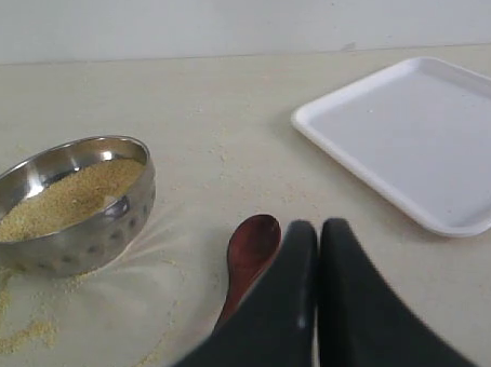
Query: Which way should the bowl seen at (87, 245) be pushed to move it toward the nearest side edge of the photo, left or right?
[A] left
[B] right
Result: A
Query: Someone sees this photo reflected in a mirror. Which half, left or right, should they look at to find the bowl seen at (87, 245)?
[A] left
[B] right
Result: B
